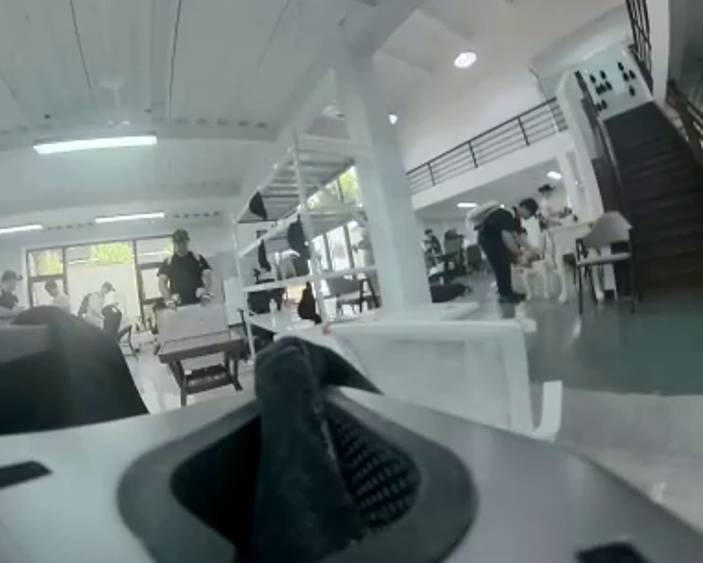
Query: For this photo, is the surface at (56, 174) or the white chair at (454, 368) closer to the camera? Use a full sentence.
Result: In the depth comparison of the surface at (56, 174) and the white chair at (454, 368), the closer one is the white chair at (454, 368).
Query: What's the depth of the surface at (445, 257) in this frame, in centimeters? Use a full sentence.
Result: From where the picture was taken, the surface at (445, 257) is about 531.5 cm away.
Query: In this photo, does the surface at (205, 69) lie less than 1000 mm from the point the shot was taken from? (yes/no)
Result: No
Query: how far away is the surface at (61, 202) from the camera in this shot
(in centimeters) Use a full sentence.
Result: The camera is separated from the surface at (61, 202) by 284.2 cm.
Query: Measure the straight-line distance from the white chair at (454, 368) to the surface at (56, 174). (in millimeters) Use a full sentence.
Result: In the real scene, the white chair at (454, 368) and the surface at (56, 174) are separated by 4737 mm, point to point.
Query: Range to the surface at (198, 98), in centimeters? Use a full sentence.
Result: The surface at (198, 98) appears at a camera distance of 209.0 cm.
